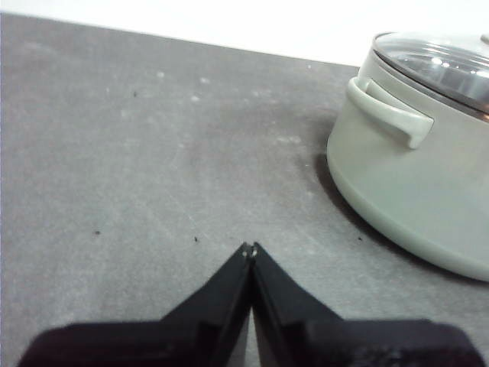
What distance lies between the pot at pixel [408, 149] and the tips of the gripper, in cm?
Straight-line range from the fingertips to the pot at pixel [408, 149]: 17.5 cm.
